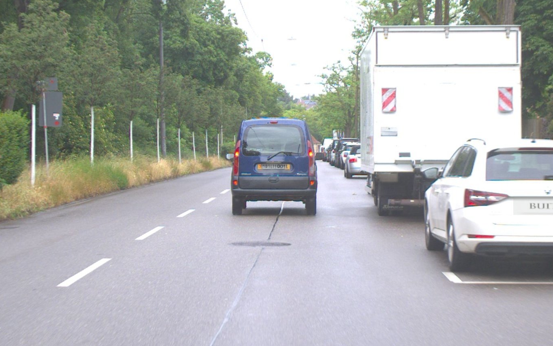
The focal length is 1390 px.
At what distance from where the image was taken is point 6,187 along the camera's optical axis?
2655 centimetres

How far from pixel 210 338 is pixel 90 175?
26.0 meters

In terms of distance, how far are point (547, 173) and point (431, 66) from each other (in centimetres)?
982

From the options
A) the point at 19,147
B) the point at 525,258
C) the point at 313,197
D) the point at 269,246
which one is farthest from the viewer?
the point at 19,147

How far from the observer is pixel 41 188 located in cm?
3245

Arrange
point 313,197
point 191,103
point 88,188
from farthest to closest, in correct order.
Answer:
point 191,103 → point 88,188 → point 313,197

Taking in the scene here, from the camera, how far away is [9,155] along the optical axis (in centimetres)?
2662

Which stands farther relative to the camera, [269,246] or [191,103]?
[191,103]

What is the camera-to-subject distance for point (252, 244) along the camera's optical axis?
19056 mm

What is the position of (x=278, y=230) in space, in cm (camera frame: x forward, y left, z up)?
(2164, -3, -88)

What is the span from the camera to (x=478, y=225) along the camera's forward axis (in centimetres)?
1462

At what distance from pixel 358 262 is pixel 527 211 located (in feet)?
9.10

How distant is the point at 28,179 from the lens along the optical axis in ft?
91.9

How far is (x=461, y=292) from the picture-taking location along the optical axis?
13.6m

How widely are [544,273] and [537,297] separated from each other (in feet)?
2.61

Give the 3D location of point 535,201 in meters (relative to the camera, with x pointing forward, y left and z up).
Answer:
(14.32, -2.66, -0.29)

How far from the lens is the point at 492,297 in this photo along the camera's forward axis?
13002mm

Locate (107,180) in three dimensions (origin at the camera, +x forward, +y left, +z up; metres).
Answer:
(37.77, 4.60, -0.19)

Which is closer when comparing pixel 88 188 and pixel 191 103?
pixel 88 188

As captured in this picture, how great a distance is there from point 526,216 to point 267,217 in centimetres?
1121

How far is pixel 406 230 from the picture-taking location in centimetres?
2201

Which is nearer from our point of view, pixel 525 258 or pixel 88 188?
pixel 525 258

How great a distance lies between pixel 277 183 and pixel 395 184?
241 cm
